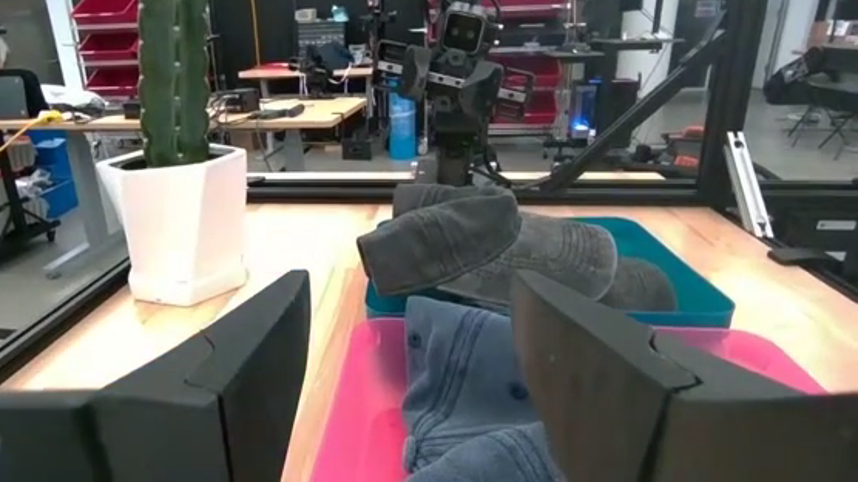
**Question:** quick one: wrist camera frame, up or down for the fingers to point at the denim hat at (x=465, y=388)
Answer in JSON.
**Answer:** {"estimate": "down"}

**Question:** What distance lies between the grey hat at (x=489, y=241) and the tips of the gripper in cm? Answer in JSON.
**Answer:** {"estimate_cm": 28.1}

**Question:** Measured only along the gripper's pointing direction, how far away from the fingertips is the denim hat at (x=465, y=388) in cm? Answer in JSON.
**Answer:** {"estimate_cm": 13.0}

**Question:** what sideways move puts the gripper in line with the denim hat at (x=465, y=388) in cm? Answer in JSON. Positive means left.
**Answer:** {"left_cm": -4.3}

